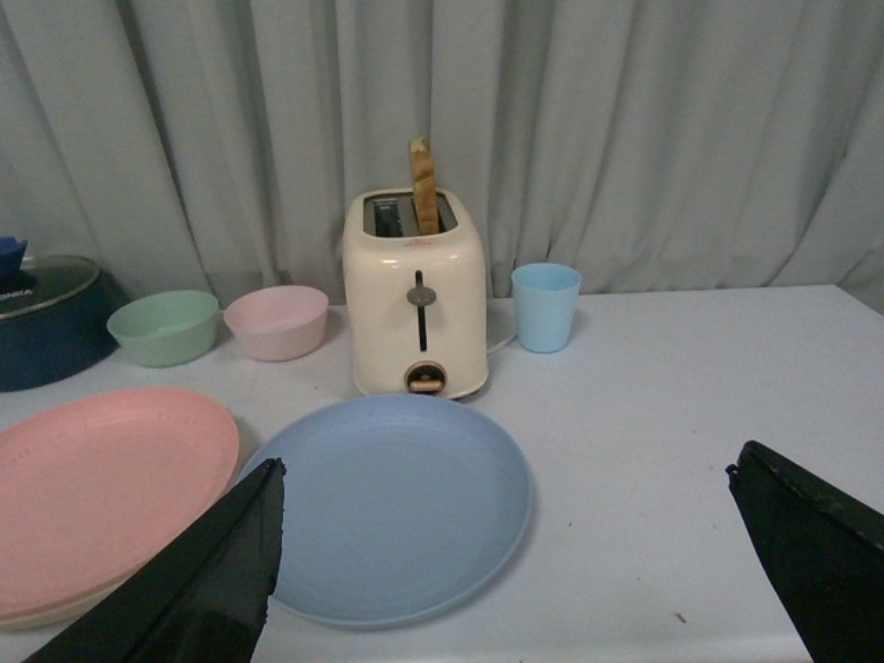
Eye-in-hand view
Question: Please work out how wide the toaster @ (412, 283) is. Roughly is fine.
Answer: The estimated width of the toaster @ (412, 283) is 126 mm.

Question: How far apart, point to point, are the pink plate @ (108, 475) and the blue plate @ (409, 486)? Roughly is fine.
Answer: Taking depth into account, the pink plate @ (108, 475) and the blue plate @ (409, 486) are 259 mm apart.

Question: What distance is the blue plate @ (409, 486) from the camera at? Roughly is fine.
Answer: By my estimate, the blue plate @ (409, 486) is 447 mm from the camera.

